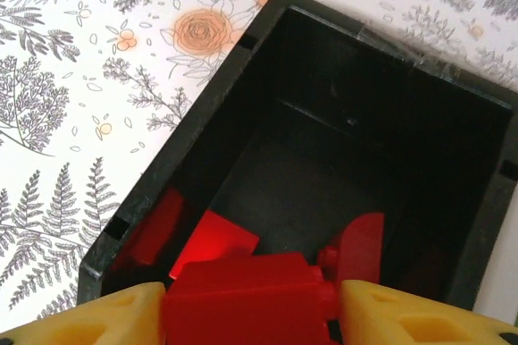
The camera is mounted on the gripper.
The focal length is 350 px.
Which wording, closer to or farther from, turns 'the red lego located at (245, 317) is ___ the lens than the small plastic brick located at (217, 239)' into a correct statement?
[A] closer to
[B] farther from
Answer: [A]
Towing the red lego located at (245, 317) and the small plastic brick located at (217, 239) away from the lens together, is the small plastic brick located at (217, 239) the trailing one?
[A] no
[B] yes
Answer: [A]
